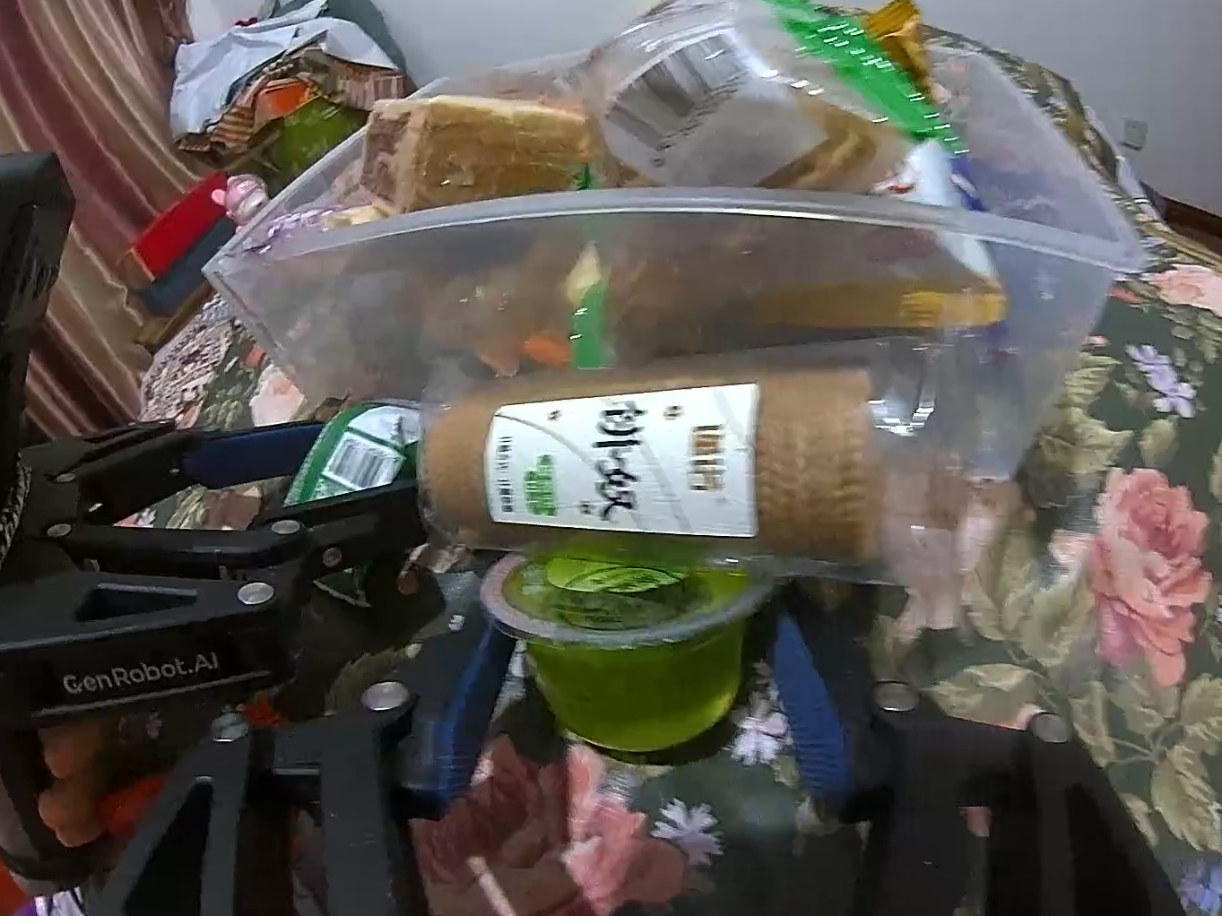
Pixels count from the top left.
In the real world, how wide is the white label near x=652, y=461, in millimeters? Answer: That'd be about 24 mm.
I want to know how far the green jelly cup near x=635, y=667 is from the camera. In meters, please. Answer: It's about 0.088 m away.
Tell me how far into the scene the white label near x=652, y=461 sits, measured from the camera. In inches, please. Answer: Depth: 3.6 in.
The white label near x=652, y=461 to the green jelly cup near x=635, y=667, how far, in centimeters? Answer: It's about 3.5 cm.
